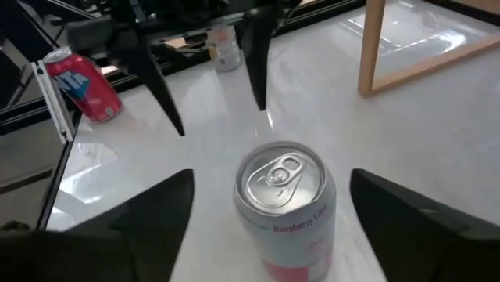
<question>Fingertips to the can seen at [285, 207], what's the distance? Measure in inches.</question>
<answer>1.3</answer>
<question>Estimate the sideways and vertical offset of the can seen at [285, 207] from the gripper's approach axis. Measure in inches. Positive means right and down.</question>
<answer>[0.3, 1.0]</answer>
